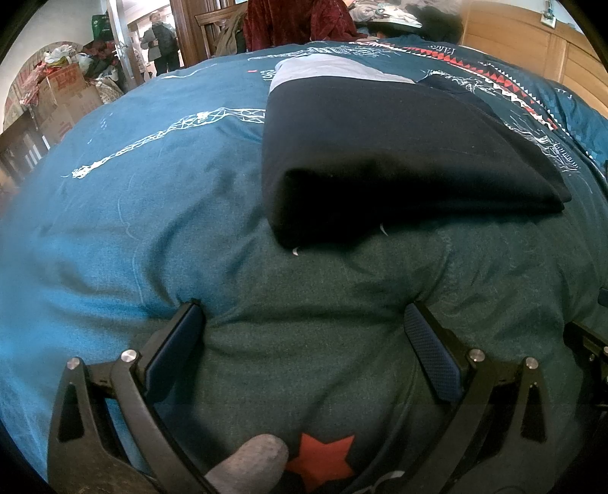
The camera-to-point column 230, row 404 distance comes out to 7.3cm.
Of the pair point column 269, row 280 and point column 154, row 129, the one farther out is point column 154, row 129.
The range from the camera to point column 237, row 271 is 10.5cm.
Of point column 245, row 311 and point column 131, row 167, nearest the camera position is point column 245, row 311.
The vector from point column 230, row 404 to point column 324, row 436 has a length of 3.8cm.
